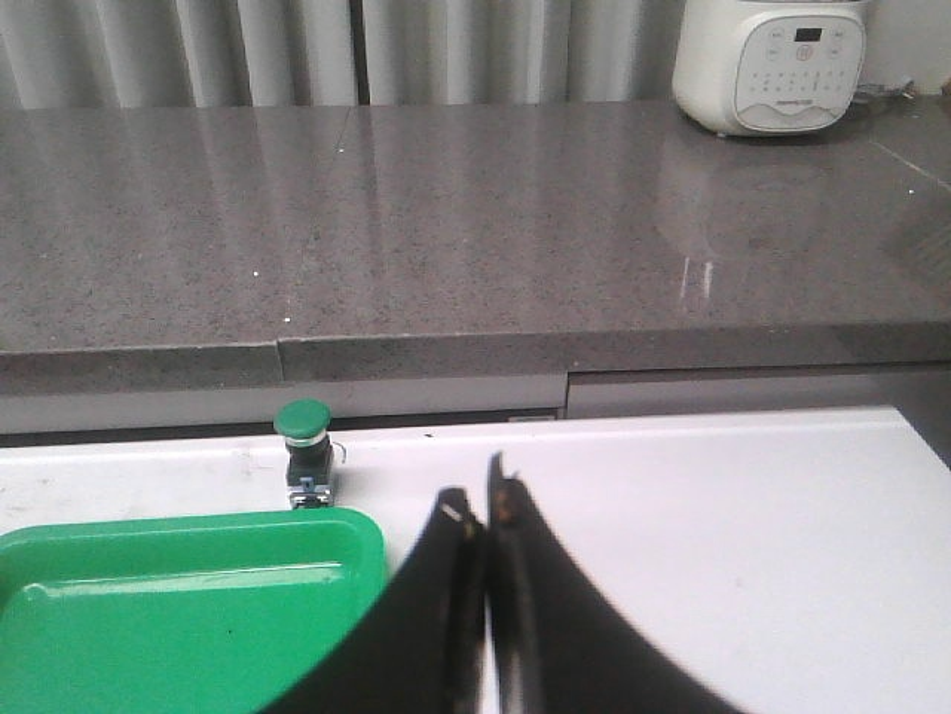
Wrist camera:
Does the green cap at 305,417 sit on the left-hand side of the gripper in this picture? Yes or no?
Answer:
Yes.
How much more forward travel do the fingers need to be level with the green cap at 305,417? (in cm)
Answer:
35.9 centimeters.
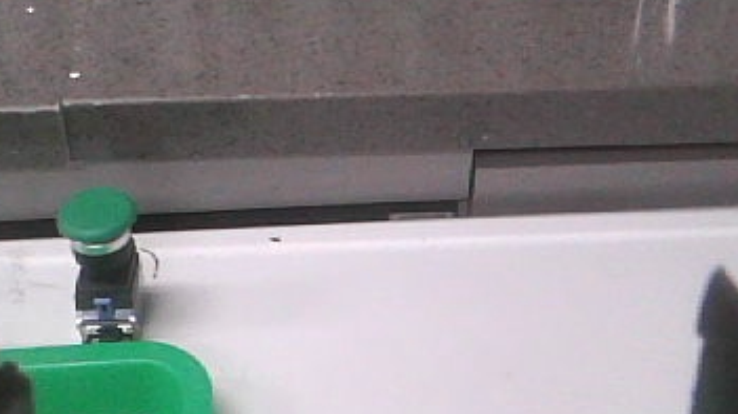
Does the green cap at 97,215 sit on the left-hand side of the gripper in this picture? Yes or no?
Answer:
Yes.
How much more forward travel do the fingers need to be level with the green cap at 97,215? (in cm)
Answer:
35.8 centimeters.
